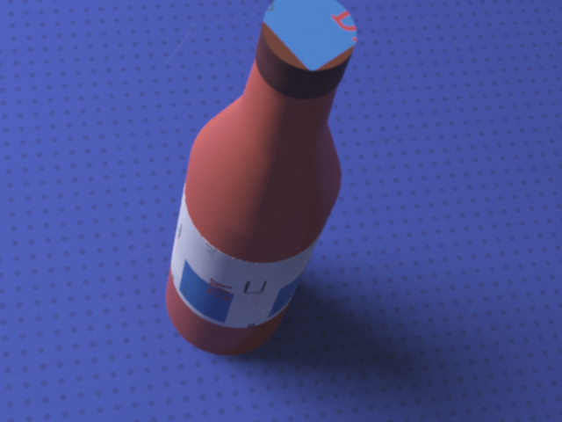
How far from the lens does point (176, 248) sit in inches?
18.92

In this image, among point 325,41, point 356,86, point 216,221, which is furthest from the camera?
point 356,86

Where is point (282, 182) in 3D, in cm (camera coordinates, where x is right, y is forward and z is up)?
(0.0, 39.2, 1.0)

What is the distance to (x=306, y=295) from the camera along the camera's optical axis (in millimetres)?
555

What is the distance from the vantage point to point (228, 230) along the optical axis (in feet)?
1.355

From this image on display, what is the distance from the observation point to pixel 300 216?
40.8cm

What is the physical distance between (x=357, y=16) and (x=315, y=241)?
0.234 m

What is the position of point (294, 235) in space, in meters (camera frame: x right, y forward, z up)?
(0.005, 0.414, -0.009)

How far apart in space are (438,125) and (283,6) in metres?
0.283

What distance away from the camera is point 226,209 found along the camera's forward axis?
0.406m

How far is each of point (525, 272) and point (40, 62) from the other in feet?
0.931

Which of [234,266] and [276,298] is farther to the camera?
[276,298]

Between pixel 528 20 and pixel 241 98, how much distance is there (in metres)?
0.326

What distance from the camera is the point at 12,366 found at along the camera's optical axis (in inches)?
20.27

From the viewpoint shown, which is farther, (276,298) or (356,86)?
(356,86)

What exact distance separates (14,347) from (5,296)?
0.087 ft

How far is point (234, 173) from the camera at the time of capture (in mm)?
395

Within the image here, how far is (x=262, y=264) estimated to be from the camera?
43.3 cm

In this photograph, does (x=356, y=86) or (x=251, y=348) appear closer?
(x=251, y=348)

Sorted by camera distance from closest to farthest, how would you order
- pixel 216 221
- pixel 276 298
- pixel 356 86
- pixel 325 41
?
pixel 325 41 → pixel 216 221 → pixel 276 298 → pixel 356 86

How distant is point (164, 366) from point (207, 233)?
12.3 cm

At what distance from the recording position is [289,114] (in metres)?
0.360

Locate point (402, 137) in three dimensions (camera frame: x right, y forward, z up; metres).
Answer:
(0.068, 0.606, 0.041)
